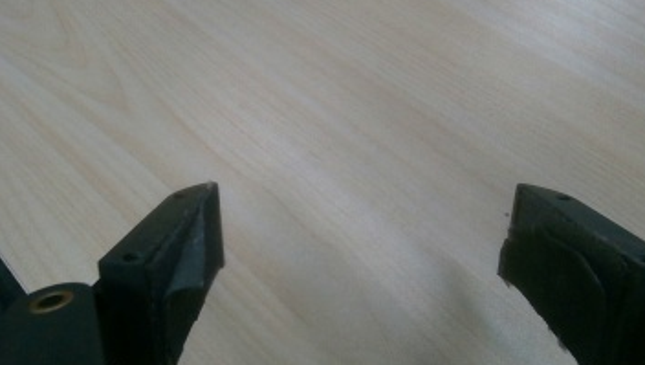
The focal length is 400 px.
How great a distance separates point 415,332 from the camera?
118mm

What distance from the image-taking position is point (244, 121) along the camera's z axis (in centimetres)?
15.2

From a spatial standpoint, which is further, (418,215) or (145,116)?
(145,116)

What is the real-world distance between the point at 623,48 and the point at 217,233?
0.590ft

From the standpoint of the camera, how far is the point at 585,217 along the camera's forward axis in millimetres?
76

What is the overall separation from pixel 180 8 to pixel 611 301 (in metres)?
0.188

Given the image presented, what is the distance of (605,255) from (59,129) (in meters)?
0.175

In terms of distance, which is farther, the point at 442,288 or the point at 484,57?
the point at 484,57

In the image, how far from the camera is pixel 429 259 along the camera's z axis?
12.7 cm

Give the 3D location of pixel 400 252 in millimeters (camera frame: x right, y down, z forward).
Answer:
(25, 22, 129)

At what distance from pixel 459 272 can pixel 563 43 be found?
11.3 cm

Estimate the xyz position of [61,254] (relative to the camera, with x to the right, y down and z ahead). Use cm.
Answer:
(-8.6, 2.3, 13.1)

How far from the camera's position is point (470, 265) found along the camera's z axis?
0.414ft

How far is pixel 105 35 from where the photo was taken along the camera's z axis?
0.568 feet

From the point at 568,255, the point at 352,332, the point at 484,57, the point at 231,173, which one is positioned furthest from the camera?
the point at 484,57

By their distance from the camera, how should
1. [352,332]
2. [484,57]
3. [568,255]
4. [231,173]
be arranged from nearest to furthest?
[568,255]
[352,332]
[231,173]
[484,57]

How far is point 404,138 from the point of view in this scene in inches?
5.78

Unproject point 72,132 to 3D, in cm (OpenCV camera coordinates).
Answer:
(-9.5, -1.9, 15.2)

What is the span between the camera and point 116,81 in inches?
6.38

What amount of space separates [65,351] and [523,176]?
138 mm

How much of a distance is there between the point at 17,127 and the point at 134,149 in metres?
0.049

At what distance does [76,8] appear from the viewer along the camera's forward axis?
18.1 cm

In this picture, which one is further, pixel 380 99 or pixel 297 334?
pixel 380 99
